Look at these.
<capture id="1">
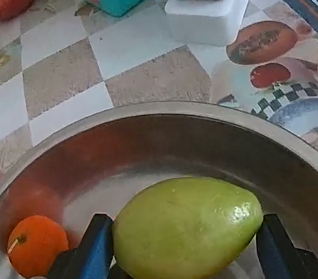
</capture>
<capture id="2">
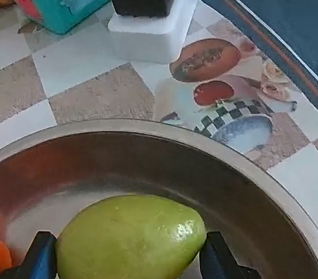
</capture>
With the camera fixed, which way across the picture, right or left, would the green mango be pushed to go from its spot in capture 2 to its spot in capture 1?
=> right
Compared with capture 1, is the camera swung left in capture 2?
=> no
